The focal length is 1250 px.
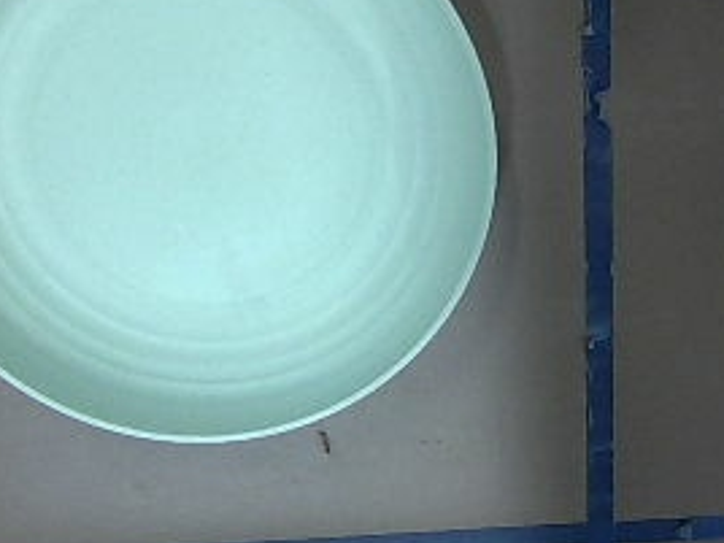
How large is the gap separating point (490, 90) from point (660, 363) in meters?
0.121

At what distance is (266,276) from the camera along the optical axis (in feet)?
1.478

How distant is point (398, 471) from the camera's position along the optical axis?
478 mm

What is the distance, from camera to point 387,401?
18.49 inches

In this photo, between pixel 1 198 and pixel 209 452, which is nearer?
pixel 1 198

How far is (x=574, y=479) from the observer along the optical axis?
0.476m

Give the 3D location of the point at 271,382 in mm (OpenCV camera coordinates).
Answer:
(-31, 39, 455)

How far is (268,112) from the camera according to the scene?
0.431 metres

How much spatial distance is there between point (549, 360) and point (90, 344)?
16.4 cm

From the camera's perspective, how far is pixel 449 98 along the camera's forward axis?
0.417m

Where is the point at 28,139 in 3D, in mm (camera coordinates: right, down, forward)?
(-112, -45, 438)

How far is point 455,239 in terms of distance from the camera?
43.0 cm

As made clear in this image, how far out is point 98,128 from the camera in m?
0.436

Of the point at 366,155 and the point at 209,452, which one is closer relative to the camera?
the point at 366,155

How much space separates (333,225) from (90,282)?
8.7 cm

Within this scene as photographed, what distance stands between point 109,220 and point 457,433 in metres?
0.148

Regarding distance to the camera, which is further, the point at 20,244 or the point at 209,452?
the point at 209,452

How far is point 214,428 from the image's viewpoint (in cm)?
45.4

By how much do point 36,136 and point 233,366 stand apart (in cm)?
10.4

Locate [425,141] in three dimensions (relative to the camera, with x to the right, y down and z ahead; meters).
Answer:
(0.022, -0.044, 0.426)

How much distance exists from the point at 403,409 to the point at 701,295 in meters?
0.117
